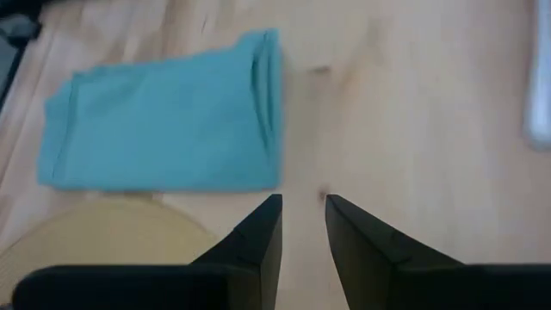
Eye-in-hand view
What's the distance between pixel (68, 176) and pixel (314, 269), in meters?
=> 0.236 meters.
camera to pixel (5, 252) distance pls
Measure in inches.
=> 10.6 inches.
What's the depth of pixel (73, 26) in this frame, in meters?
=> 0.362 meters.
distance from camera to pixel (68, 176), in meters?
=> 0.254 meters.
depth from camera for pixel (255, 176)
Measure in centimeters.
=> 19.4 centimeters.
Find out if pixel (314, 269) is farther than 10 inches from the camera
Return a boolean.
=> False
